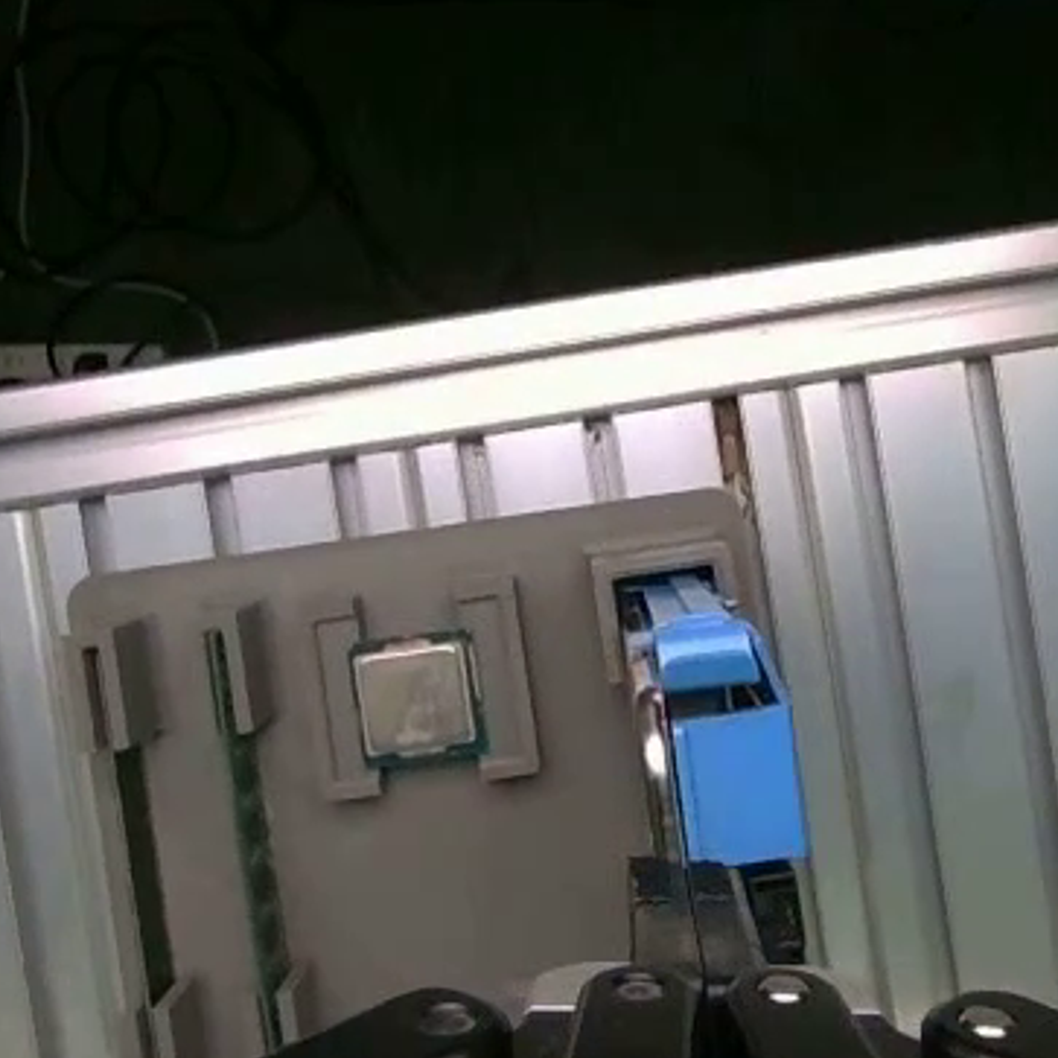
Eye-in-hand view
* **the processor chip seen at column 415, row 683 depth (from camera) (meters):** 0.337
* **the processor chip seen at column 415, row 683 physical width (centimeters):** 3.4
